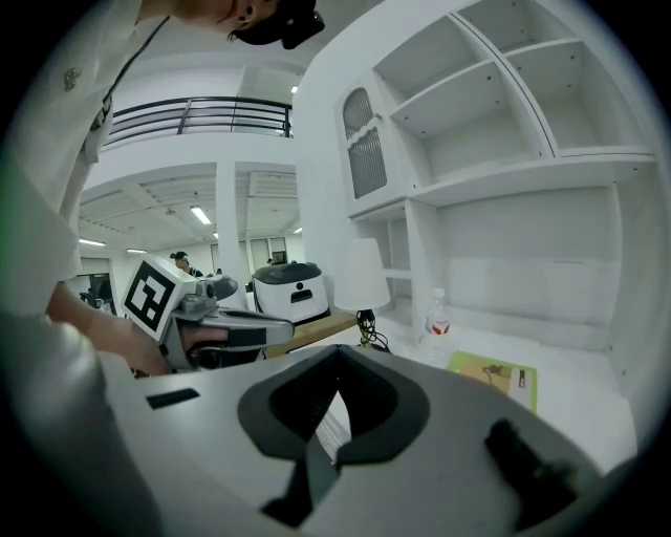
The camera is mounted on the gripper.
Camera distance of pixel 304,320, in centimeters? I'd estimate 116.2 centimeters.
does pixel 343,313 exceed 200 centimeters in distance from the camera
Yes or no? no
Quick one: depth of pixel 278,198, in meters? It's roughly 3.147 meters from the lens.
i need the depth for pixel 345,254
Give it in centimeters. Depth: 40.0 centimeters.
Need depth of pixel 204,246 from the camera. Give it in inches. The depth is 156.1 inches.
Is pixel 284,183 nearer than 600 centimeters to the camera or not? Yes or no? yes
